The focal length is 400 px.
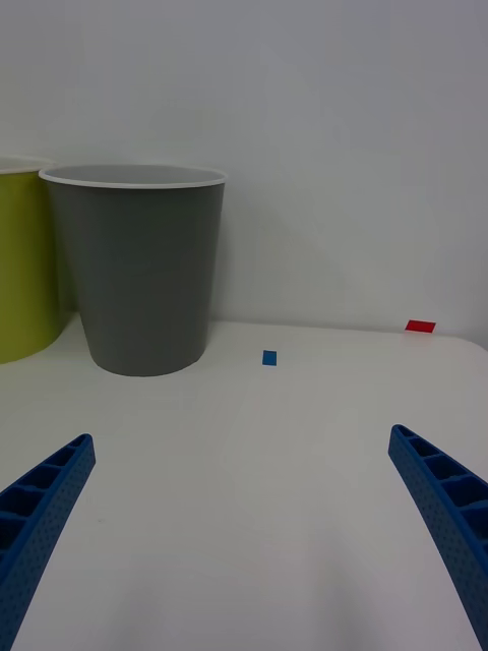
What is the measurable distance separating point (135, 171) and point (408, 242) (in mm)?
398

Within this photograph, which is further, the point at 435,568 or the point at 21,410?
the point at 21,410

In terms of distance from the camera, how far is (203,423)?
1.382ft

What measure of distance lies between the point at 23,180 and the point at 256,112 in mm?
293

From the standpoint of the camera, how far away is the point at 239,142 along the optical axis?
0.529 m

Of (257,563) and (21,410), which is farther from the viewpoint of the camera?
(21,410)

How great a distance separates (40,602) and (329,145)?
55.6 cm

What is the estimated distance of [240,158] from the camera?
537 mm

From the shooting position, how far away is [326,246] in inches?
23.10

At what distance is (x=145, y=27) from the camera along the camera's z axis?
1.559 feet

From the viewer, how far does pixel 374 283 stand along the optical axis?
608mm

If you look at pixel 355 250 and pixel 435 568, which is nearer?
pixel 435 568

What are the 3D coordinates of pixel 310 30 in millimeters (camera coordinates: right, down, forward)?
(84, -354, 468)

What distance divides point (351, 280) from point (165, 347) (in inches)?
11.97

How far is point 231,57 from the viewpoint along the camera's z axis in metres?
0.485

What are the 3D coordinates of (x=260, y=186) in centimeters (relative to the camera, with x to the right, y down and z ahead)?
(2.9, -19.6, 55.3)

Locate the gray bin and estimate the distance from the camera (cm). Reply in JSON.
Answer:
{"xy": [148, 274], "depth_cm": 42.4}

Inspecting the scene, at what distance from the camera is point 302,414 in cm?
44.4
